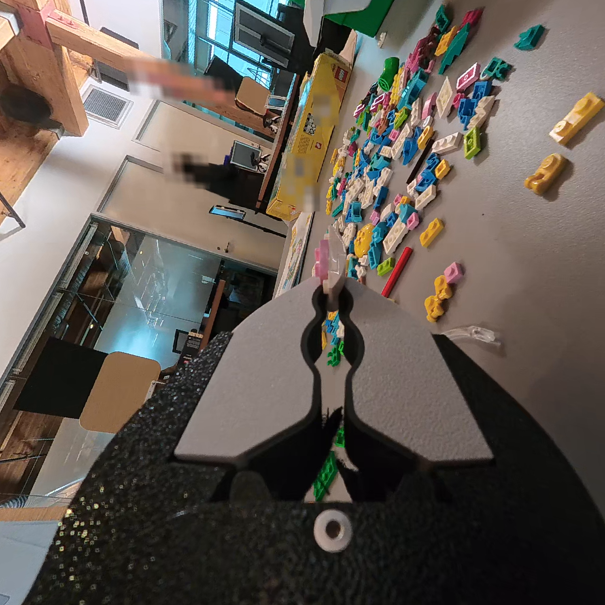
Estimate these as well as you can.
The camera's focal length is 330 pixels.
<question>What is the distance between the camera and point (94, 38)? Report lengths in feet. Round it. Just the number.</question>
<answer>11</answer>
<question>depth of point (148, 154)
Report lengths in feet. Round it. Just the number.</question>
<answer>15</answer>
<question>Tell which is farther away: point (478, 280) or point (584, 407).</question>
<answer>point (478, 280)</answer>
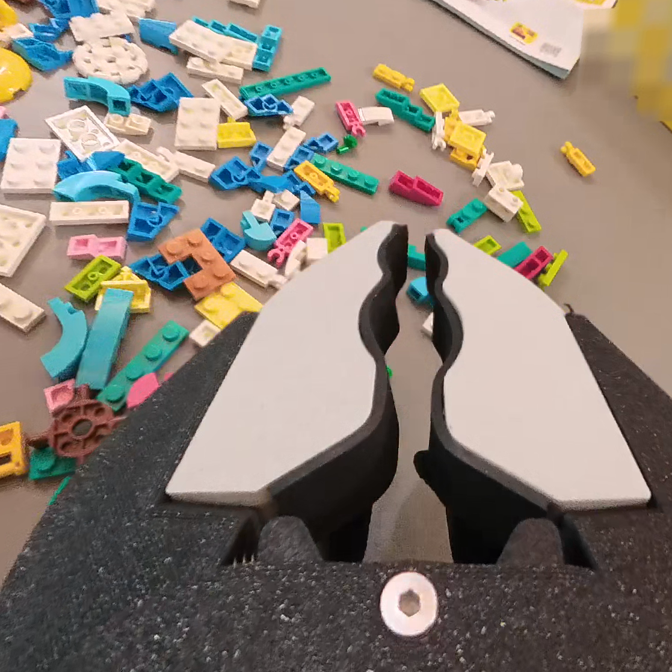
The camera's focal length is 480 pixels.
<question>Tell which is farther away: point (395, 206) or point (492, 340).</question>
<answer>point (395, 206)</answer>
